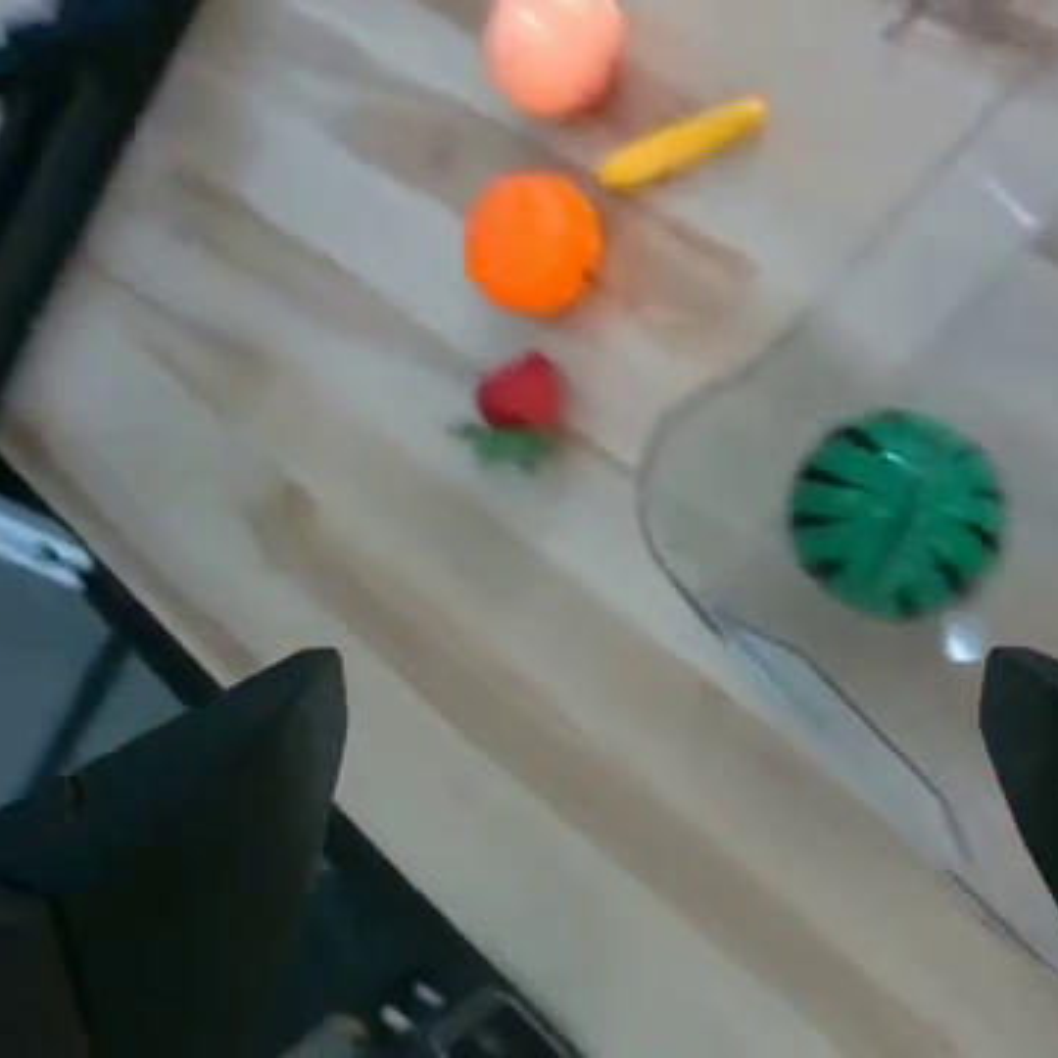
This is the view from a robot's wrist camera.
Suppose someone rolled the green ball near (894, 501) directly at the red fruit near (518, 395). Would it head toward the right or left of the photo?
left
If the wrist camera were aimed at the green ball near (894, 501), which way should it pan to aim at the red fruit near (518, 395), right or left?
left
